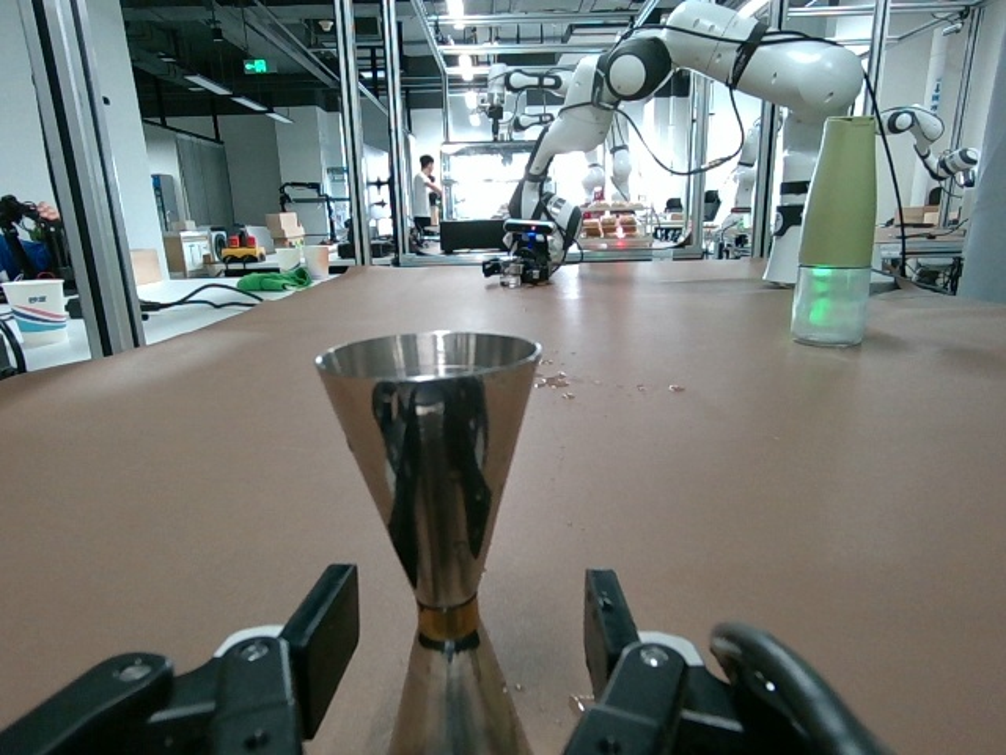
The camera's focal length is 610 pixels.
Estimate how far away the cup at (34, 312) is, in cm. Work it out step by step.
Real size: about 9.2 cm
Edges: (31, 281), (38, 345)
Size in the image = sqrt((38 - 31)^2 + (345 - 281)^2) = 64 px
Distance = focal length * real size / size in the image = 610 * 9.2 / 64 = 87.7 cm
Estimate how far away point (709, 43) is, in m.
1.052
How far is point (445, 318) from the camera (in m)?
0.894
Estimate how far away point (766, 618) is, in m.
0.222
